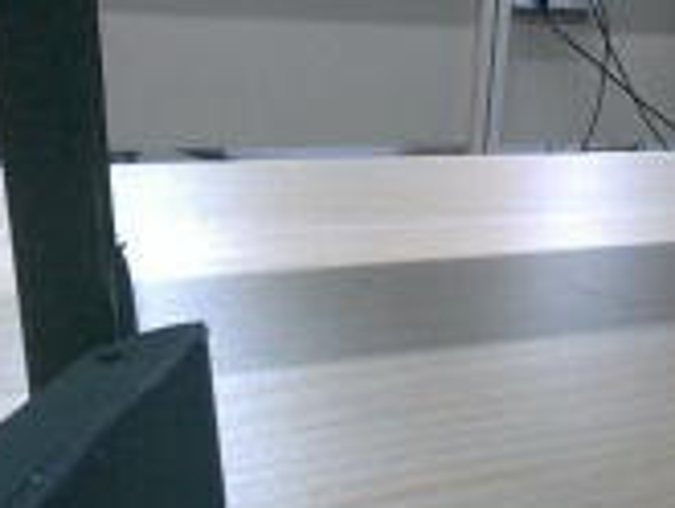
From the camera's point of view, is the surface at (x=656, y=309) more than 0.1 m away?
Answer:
yes
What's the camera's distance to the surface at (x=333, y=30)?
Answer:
1.40 m
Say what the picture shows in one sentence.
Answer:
The picture shows a light wood-grain surface with dark parts at the left and a grey panel and some cables behind it.
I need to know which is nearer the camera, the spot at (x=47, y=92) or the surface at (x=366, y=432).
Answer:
the spot at (x=47, y=92)
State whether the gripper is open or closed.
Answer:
It's not possible to tell, since only dark parts at the left edge are in view and no pair of fingers can be seen clearly.
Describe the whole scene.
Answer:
A pale wood-grain surface with a broad grey band across it fills most of the view, with dark parts rising along the left side. Behind it is a greyish panel with a vertical metallic strip, and thin dark cables hang at the upper right. The image is rather blurry.
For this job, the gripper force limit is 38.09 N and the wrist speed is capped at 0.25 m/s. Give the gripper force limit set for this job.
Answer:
38.09 N
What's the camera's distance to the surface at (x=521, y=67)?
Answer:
1.46 m
